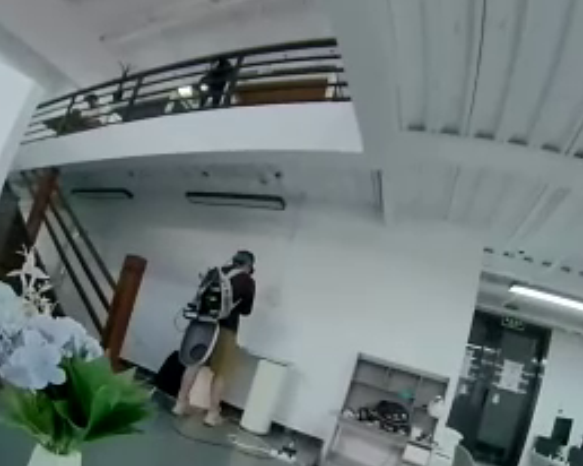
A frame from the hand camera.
<question>Distance of point <229, 134> relative to point <145, 288> (feet)?</question>
<answer>About 6.8 ft.</answer>
<question>Is point <227, 136> in front of point <145, 288>, as seen from the camera?</question>
<answer>Yes.</answer>
<question>distance from camera to point <229, 134> (feet)?</question>
<answer>About 9.7 ft.</answer>
